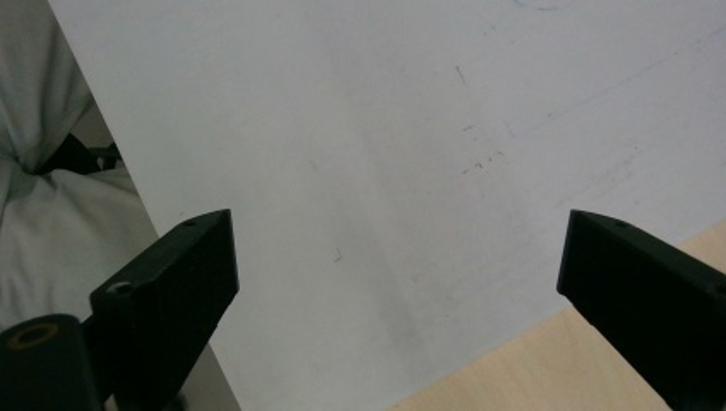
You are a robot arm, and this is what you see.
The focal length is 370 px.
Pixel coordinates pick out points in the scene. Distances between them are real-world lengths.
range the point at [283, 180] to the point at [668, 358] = 8.7 inches.
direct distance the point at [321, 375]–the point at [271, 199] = 4.8 inches.
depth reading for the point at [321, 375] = 9.6 inches.
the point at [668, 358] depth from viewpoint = 2.7 inches.
